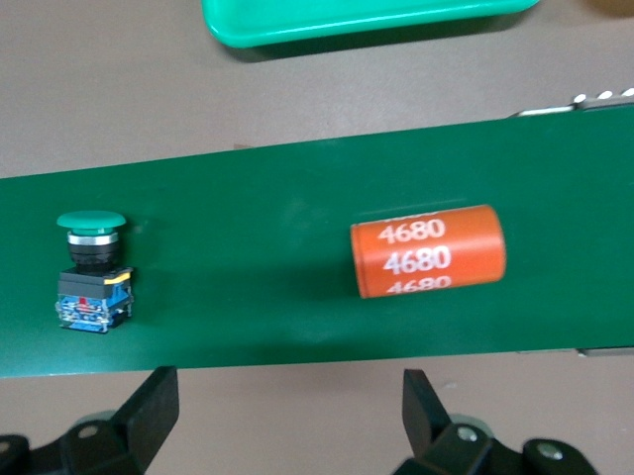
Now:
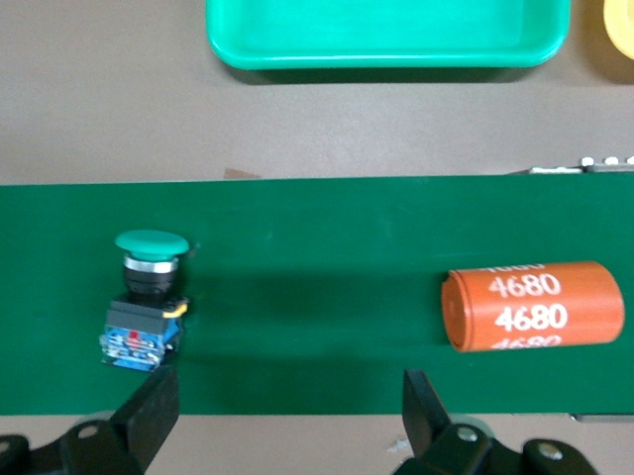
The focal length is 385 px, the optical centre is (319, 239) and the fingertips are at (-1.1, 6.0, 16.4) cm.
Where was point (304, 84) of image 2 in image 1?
[301, 56]
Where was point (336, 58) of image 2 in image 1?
[325, 27]
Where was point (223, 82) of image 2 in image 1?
[224, 63]
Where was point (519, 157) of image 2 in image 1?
[516, 105]
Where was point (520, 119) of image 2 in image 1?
[516, 66]
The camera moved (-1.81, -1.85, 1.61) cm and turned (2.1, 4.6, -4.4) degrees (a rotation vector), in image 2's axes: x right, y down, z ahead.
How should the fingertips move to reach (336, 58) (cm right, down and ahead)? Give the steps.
Match in image 1: (325, 27)
Lens distortion: small
Corrected for the turn = (325, 27) rotated by (-2.1, -4.6, 4.4) degrees = (310, 45)
Parallax in x = 310 − 336 = -26 px
Pixels from centre = 310 − 319 = -9 px
Depth = (focal length × move right − pixels from centre × move ahead) ÷ parallax = (385 × (-1.81) − (-9) × 1.61) ÷ (-26) = (-696.85 − (-14.49)) ÷ (-26) = -682.36 ÷ (-26) = 26.2 cm
Right of the camera = (x − centre x) × depth ÷ focal length = (336 − 319) × 26.2 ÷ 385 = 1.2 cm
Down from the camera = (y − centre y) × depth ÷ focal length = (58 − 239) × 26.2 ÷ 385 = -12.3 cm
From the fingertips = (right, down, depth) − fingertips = (1.2, -12.3, 26.2) − (-1.1, 6.0, 16.4) = (2.3, -18.3, 9.8) cm
Would closing now pinch that exact spot? no
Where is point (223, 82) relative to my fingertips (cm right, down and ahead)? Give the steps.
Match in image 1: (224, 63)
Lens distortion: small
Corrected for the turn = (224, 63) rotated by (-2.1, -4.6, 4.4) degrees = (206, 68)
Parallax in x = 206 − 223 = -17 px
Pixels from centre = 206 − 319 = -113 px
Depth = (focal length × move right − pixels from centre × move ahead) ÷ parallax = (385 × (-1.81) − (-113) × 1.61) ÷ (-17) = (-696.85 − (-181.93)) ÷ (-17) = -514.92 ÷ (-17) = 30.3 cm
Right of the camera ≈ -7.6 cm
Down from the camera ≈ -12.5 cm
From the fingertips = (right, down, depth) − fingertips = (-7.6, -12.5, 30.3) − (-1.1, 6.0, 16.4) = (-6.5, -18.5, 13.9) cm
Would closing now pinch that exact spot? no
